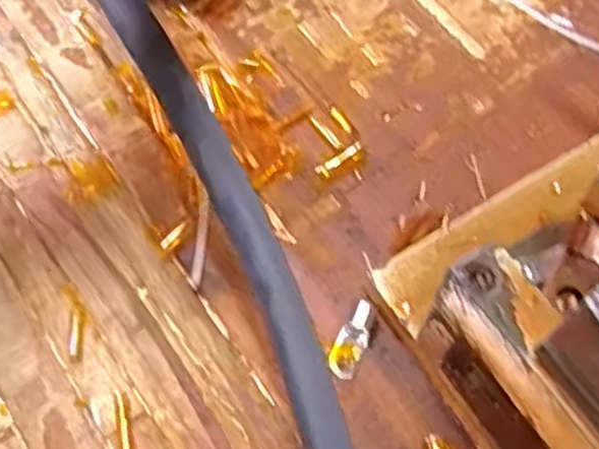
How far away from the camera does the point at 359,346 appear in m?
0.32

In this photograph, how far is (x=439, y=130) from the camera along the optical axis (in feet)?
1.21

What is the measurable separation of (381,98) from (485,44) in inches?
2.60

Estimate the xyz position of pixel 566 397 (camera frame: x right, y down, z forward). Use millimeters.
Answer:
(78, 51, 225)

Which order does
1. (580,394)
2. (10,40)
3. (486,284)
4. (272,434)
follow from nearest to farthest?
1. (580,394)
2. (486,284)
3. (272,434)
4. (10,40)

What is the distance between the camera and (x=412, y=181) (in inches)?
14.00

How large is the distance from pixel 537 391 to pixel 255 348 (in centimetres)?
12.4

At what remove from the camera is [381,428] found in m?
0.30

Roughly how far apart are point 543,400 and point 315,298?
12.0cm

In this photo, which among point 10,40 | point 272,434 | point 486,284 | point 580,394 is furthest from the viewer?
point 10,40

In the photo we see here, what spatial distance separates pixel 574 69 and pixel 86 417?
11.28 inches

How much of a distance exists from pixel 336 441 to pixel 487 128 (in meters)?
0.19

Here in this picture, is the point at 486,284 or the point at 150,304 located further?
the point at 150,304

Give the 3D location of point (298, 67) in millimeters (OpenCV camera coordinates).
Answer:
(-1, -80, 384)

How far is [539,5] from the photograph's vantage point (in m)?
0.41

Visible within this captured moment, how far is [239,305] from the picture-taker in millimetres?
327

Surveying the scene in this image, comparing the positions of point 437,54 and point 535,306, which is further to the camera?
point 437,54

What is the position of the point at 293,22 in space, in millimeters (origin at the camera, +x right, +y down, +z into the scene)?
(-3, -106, 398)

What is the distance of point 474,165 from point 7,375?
22.9 centimetres

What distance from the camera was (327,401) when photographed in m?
0.24

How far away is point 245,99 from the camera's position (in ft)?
1.21

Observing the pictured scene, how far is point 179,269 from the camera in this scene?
0.33 m

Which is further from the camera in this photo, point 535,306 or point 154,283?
point 154,283
